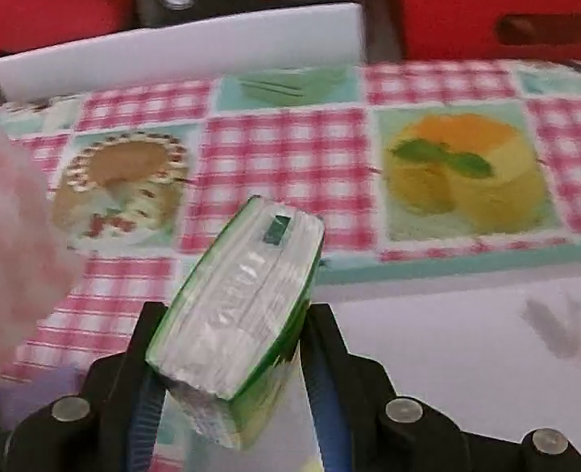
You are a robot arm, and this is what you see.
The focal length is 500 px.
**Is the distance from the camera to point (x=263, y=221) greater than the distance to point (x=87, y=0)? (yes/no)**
no

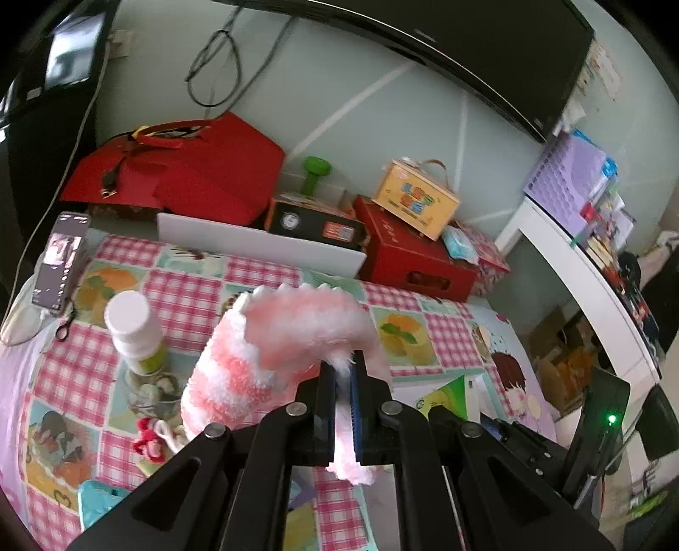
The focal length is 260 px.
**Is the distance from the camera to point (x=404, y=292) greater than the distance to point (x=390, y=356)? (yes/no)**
yes

